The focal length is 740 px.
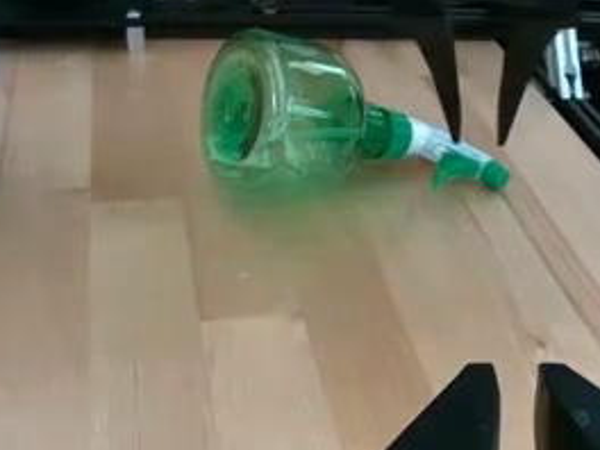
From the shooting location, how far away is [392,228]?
424 millimetres

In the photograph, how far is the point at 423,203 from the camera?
1.464 feet

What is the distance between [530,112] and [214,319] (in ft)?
1.038

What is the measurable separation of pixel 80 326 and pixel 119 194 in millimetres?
103

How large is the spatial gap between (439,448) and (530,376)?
0.933 ft

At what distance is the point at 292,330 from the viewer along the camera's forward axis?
35.6 centimetres

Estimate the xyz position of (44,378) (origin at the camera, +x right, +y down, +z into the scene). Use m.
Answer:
(-0.105, 0.065, 0.331)

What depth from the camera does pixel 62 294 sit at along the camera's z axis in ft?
1.220

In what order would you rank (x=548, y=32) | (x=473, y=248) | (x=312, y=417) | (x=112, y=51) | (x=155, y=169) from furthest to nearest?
(x=112, y=51) → (x=155, y=169) → (x=473, y=248) → (x=548, y=32) → (x=312, y=417)

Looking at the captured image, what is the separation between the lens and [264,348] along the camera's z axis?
347mm

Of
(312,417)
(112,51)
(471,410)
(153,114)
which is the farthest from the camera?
(112,51)

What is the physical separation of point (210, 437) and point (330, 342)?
0.242 feet

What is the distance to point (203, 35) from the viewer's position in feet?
1.986

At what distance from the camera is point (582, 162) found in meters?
0.496

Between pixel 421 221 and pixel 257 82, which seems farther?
pixel 421 221

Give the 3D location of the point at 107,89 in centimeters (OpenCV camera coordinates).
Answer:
(-12.5, -9.0, 53.2)

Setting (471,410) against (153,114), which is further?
(153,114)

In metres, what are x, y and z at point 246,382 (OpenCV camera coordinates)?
(-0.022, 0.070, 0.331)

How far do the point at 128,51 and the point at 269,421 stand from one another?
0.357m

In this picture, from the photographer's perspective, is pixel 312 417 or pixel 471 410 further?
pixel 312 417

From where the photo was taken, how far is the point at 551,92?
57.8 cm

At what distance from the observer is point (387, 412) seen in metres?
0.319

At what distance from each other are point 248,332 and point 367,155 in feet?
0.447
